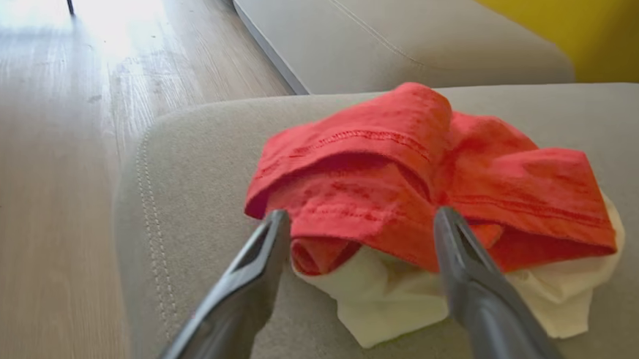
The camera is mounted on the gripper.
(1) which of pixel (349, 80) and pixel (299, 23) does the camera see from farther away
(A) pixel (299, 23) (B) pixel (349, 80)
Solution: (A)
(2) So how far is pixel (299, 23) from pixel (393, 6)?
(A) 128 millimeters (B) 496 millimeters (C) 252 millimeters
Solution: (C)
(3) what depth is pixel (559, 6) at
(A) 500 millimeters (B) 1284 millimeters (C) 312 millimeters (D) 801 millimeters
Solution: (D)
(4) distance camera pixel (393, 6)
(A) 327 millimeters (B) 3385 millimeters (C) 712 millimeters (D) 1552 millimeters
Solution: (C)
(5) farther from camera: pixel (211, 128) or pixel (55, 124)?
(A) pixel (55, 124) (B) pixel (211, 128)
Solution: (A)
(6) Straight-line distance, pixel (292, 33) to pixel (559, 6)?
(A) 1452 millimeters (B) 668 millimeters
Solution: (B)
